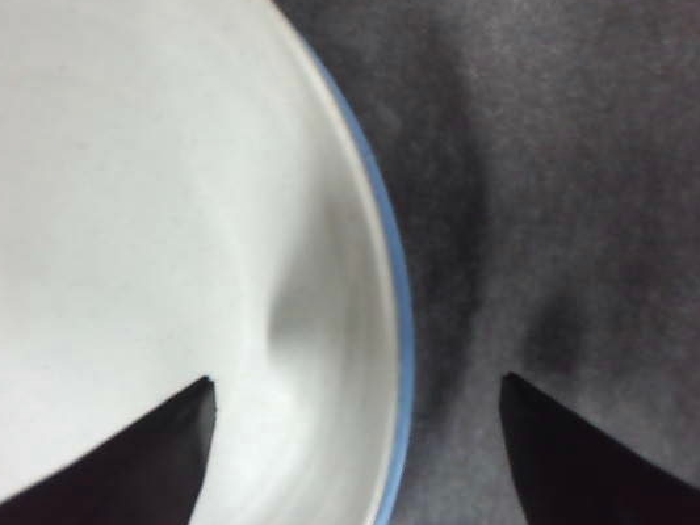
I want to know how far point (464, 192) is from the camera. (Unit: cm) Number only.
13.7
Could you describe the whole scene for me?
A white dish with a blue edge fills much of the left side, and a dark grey surface takes up the right. Two dark gripper fingers reach in from the bottom corners, one over the dish and one over the surface. The image is a bit blurry, and soft shadows fall on both the dish and the surface.
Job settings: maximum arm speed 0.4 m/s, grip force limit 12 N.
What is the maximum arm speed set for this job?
0.4 m/s
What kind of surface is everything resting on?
A dark grey, slightly mottled surface
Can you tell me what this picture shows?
It shows a close-up of part of a round white dish with a blue rim on a dark grey surface, with two dark gripper fingertips at the bottom.
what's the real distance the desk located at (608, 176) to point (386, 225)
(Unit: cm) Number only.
5.0
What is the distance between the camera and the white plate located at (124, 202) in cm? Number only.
16.5
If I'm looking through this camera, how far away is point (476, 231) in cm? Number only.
13.7
